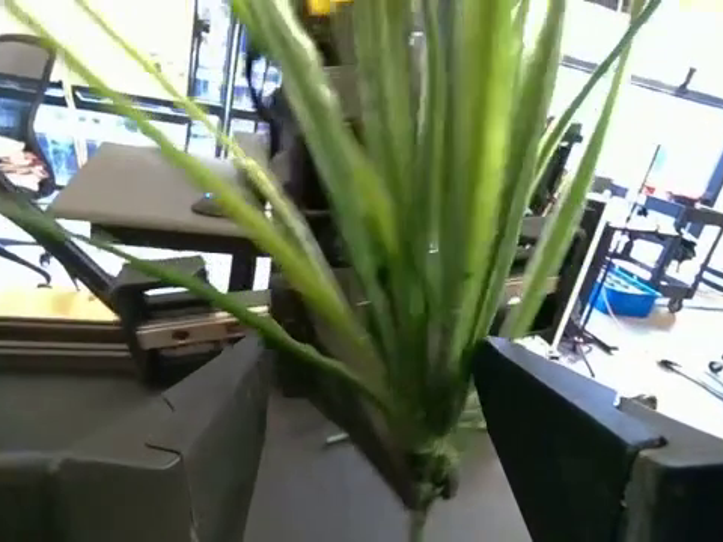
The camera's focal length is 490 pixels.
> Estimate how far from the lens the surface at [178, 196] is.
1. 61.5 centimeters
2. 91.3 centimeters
2
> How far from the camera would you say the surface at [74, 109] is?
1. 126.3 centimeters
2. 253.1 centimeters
2
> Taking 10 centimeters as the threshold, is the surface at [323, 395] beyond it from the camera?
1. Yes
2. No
1
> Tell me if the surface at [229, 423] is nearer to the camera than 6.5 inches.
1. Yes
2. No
1
